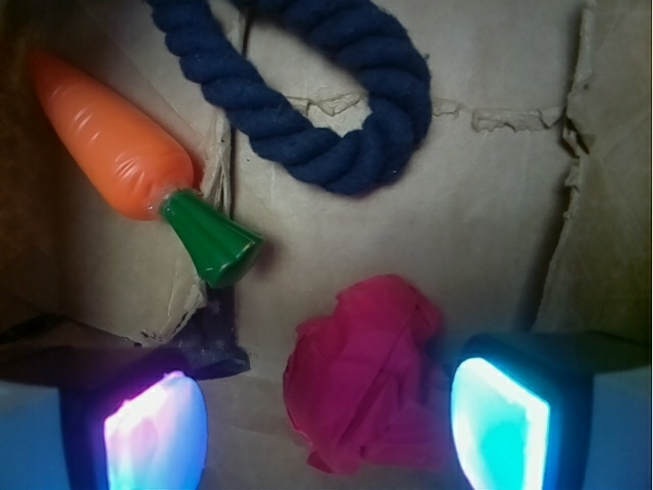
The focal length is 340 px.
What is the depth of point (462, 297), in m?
0.111
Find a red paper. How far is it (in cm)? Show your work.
Location: (362, 373)
Edge pixels: (363, 281), (363, 464)
Apparent span = 464 - 281 = 183 px
True span: about 4.8 cm
Distance = focal length * true span / apparent span = 340 * 4.8 / 183 = 8.9 cm
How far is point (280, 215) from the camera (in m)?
0.116
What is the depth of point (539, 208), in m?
0.101
